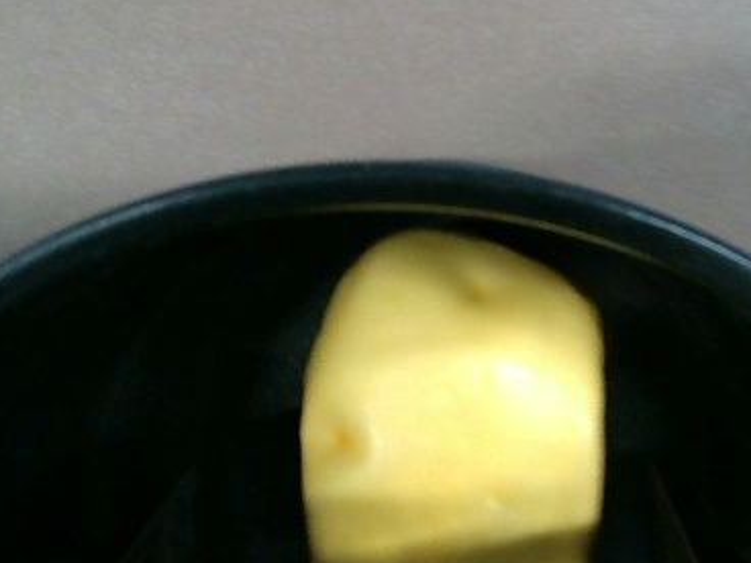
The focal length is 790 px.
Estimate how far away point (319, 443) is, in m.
0.124
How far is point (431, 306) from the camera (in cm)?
12.6
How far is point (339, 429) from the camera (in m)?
0.123
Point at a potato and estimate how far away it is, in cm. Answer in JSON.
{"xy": [454, 413], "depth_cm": 12.2}
